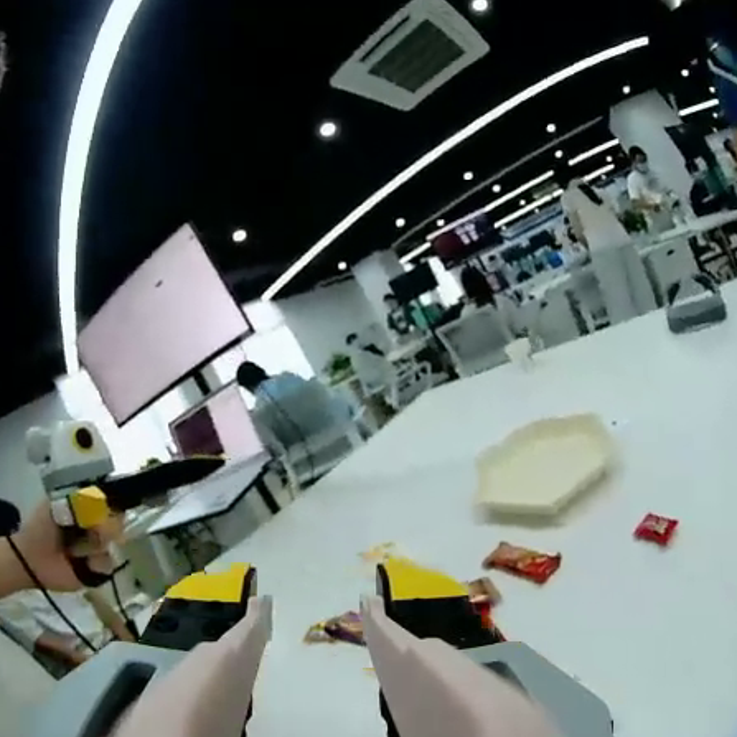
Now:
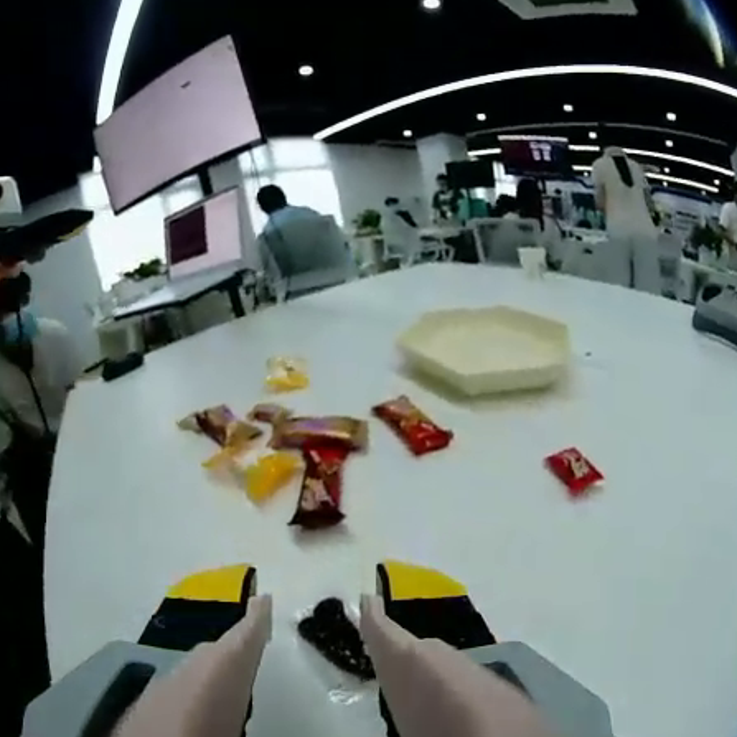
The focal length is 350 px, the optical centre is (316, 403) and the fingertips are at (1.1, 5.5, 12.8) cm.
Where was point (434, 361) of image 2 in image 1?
[515, 504]
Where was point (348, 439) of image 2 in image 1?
[485, 599]
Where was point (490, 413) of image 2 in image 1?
[575, 519]
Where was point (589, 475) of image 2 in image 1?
[669, 527]
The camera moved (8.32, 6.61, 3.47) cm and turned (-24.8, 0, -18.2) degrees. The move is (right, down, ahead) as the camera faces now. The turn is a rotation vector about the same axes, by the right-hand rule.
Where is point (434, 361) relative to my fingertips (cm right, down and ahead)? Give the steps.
Same point in image 1: (515, 504)
Lens distortion: too large to triangulate
Estimated depth ≈ 32.3 cm
Right of the camera ≈ 11.4 cm
Down from the camera ≈ -4.0 cm
Offset = (right, down, depth) - fingertips = (11.4, -4.0, 32.3) - (1.1, 5.5, 12.8) = (10.3, -9.5, 19.5) cm
Would closing now pinch that exact spot? no
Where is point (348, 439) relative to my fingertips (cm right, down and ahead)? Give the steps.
Same point in image 1: (485, 599)
Lens distortion: too large to triangulate
Estimated depth ≈ 27.5 cm
Right of the camera = (x - centre x) · depth / focal length = (348 - 316) · 27.5 / 350 = 2.5 cm
Down from the camera = (y - centre y) · depth / focal length = (439 - 403) · 27.5 / 350 = 2.8 cm
Offset = (right, down, depth) - fingertips = (2.5, 2.8, 27.5) - (1.1, 5.5, 12.8) = (1.4, -2.7, 14.7) cm
Would closing now pinch that exact spot? no
